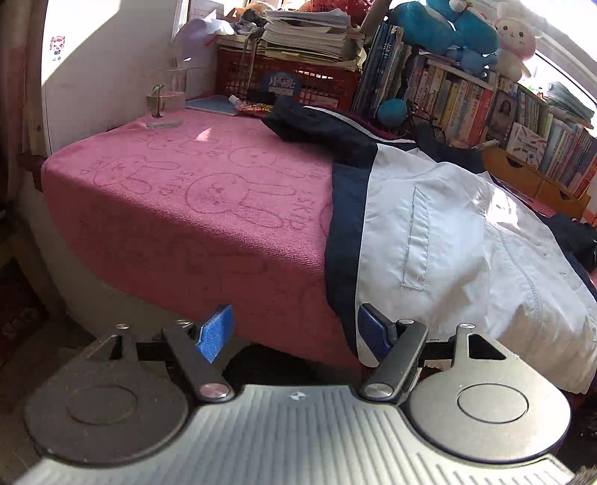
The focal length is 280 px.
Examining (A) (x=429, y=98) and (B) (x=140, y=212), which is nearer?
(B) (x=140, y=212)

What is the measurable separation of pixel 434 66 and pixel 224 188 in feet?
2.137

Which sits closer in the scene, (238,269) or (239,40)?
(238,269)

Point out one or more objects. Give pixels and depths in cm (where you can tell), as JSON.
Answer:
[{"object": "pink towel", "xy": [209, 201], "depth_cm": 24.4}, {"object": "red crate", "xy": [294, 80], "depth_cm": 62.4}, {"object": "glass", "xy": [168, 97]}]

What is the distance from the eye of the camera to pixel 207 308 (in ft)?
0.798

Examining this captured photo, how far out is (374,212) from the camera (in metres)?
0.248

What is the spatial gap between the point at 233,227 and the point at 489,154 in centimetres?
71.7

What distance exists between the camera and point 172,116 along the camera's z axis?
40.1 centimetres

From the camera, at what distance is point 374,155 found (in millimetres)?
368

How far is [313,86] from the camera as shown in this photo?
62.3cm

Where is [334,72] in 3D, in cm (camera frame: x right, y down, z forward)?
(9.0, -41.0, 58.6)

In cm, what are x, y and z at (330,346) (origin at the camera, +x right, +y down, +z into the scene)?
(2.8, 9.0, 22.5)

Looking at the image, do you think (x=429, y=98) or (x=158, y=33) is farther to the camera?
(x=429, y=98)

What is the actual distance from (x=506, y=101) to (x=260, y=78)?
0.691 meters

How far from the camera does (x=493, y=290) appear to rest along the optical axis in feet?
0.634

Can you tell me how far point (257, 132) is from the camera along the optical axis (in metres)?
0.435

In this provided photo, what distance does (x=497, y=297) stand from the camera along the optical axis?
0.619 ft

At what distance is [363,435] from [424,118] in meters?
0.764
